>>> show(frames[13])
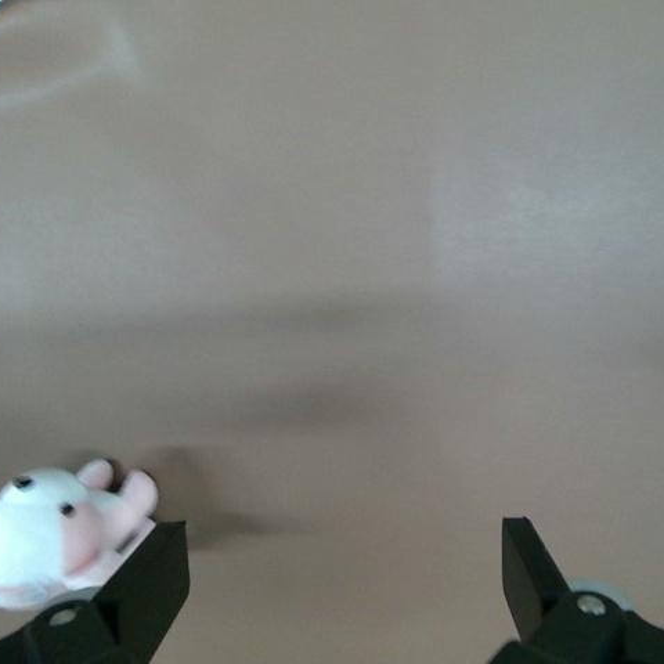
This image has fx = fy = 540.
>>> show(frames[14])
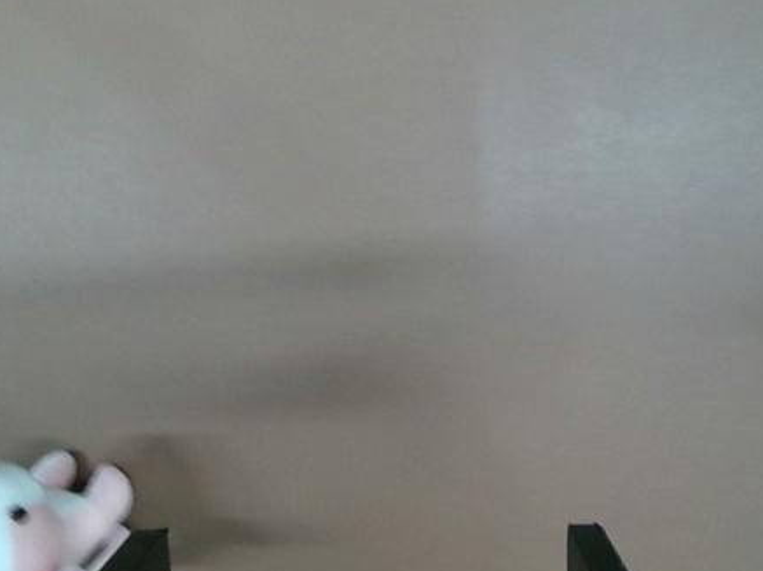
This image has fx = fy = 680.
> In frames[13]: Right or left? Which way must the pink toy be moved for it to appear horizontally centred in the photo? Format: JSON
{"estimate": "right"}
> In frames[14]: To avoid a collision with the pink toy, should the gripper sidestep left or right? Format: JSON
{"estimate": "right"}
